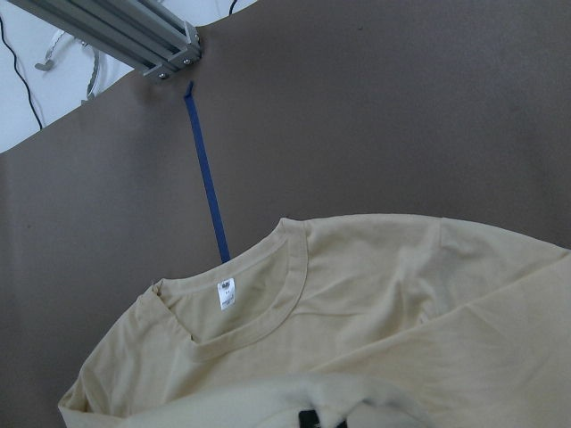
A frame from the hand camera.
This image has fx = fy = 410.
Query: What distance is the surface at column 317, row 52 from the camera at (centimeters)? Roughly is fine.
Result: Estimated at 37 cm.
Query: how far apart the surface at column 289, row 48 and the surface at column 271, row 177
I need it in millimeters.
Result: Approximately 122 mm.
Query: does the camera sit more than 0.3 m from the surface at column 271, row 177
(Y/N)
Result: Y
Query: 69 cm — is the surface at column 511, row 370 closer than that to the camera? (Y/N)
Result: Y
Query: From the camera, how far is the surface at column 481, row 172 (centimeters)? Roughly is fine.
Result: Depth: 31 cm.
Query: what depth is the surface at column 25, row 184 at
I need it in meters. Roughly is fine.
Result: 0.54 m from the camera.
